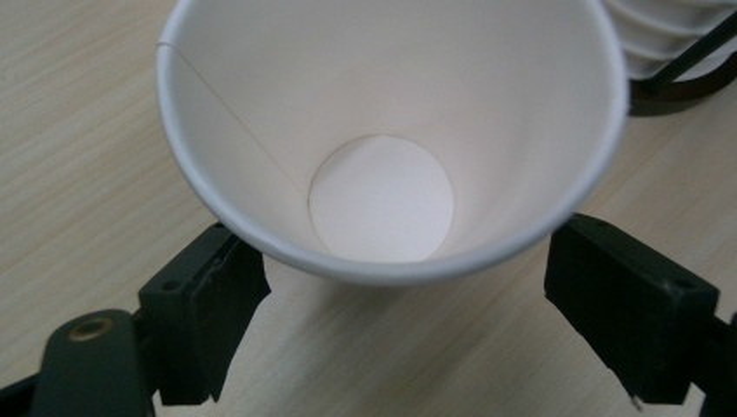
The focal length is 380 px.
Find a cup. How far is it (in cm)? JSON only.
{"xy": [391, 127], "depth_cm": 15.6}
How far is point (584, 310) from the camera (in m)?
0.078
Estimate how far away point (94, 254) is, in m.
0.153
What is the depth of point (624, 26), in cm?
14.8
